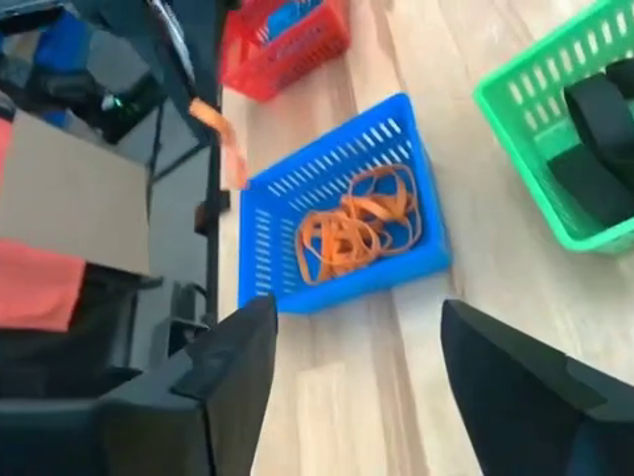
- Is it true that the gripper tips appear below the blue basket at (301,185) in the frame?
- yes
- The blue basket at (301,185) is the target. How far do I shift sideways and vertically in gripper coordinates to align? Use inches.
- left by 1.1 inches, down by 0.9 inches
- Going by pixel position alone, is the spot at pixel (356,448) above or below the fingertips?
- below
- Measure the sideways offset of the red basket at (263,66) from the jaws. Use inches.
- left by 2.7 inches
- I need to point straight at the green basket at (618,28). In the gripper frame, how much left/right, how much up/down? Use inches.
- right by 5.5 inches, up by 3.2 inches
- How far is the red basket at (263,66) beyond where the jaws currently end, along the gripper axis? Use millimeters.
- approx. 361 millimeters
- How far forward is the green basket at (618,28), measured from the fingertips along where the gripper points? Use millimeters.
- approx. 145 millimeters
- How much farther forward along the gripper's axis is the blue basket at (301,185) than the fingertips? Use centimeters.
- approx. 23.9 centimeters
